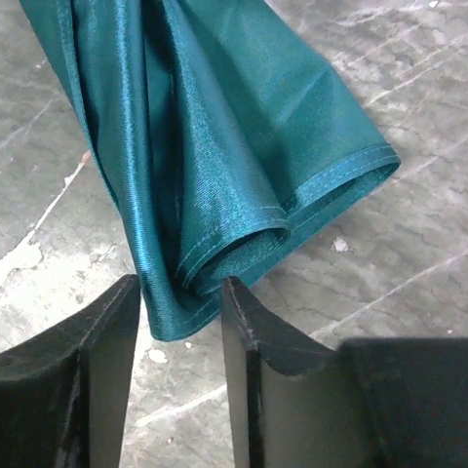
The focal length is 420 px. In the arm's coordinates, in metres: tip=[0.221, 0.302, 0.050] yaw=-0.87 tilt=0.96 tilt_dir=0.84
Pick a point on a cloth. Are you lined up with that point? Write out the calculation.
Cloth: at (242, 150)
Where the gripper would land if it went straight down: (184, 284)
Gap right in the picture ≈ 0.022 m
Gap up in the picture ≈ 0.047 m
Picture right, in the arm's axes = (cos(yaw), sin(yaw)) = (cos(-0.87), sin(-0.87)) = (0.645, -0.764)
Picture up, in the arm's axes = (-sin(yaw), cos(yaw)) = (0.764, 0.645)
Move = gap right · picture right + gap up · picture up = 0.022 · (0.645, -0.764) + 0.047 · (0.764, 0.645) = (0.050, 0.014) m
Goal = tip + move = (0.221, 0.302) + (0.050, 0.014) = (0.271, 0.316) m
Distance to move = √(0.050² + 0.014²) = 0.052 m
Lined up (within 0.02 m)? 0.052 ≥ 0.02, so no
